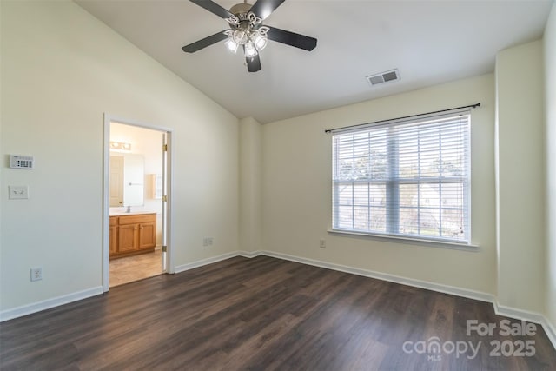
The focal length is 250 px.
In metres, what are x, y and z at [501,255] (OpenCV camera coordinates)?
(2.21, 0.69, 2.43)

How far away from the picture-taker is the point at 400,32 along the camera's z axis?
95.8 inches

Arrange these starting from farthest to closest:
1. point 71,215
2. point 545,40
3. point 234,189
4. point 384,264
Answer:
point 234,189, point 384,264, point 71,215, point 545,40

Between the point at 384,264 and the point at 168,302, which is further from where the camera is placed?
the point at 384,264

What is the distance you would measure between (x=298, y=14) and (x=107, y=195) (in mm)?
2992

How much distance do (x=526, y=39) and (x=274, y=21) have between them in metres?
2.39

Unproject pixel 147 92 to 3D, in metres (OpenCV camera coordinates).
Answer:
(-1.81, -1.29, 3.42)

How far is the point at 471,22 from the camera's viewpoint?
7.26 feet

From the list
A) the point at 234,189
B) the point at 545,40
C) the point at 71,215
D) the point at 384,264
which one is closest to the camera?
the point at 545,40

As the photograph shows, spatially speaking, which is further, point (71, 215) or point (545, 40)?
point (71, 215)

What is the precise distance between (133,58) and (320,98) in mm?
2613

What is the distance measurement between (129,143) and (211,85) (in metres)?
2.52

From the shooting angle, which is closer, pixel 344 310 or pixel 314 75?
pixel 344 310

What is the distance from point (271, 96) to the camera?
387 cm

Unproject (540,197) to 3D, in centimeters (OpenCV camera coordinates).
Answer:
(242, 11, 227)

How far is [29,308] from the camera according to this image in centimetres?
245

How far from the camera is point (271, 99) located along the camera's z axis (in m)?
3.94

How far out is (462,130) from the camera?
2.90m

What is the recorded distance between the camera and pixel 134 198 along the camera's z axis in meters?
5.14

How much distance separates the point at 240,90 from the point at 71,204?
8.71 ft

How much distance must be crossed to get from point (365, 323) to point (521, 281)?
61.2 inches

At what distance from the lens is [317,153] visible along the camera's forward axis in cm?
405

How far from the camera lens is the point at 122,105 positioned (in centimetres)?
315
